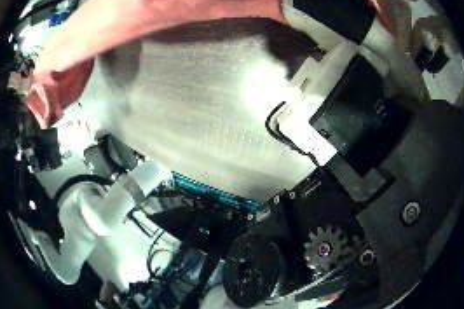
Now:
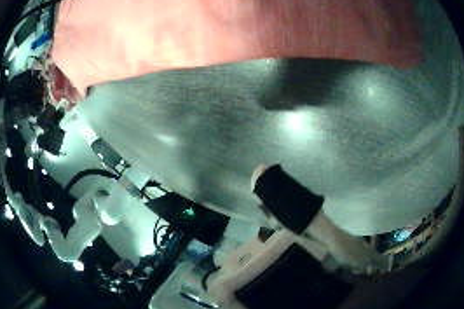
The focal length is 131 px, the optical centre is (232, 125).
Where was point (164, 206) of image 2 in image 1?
[172, 222]
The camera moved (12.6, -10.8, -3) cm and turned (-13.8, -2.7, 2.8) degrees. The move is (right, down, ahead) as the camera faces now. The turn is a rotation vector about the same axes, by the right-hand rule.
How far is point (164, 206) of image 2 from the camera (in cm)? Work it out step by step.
Match in image 1: (172, 222)
Lens distortion: too large to triangulate
Estimated depth ≈ 49.3 cm
